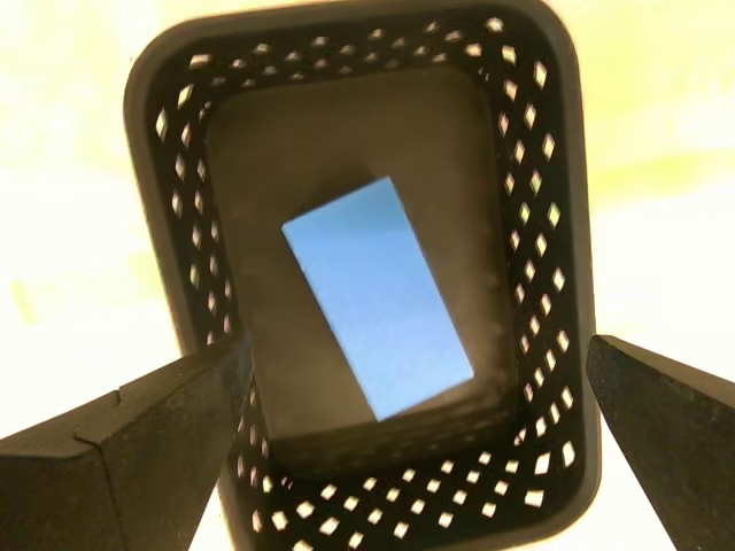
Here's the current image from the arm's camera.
Which is the more faraway one, the block seen at 377,297 or the spot at 280,254?
Answer: It's the spot at 280,254.
Which is the more faraway one, the basket seen at 564,287 or the spot at 495,317?
Answer: It's the spot at 495,317.
Which is the more faraway one, the spot at 185,457 or the spot at 142,44?
Answer: It's the spot at 142,44.
Determine whether the spot at 80,396 is located at a distance greater than 0.1m from the camera.
Answer: Yes
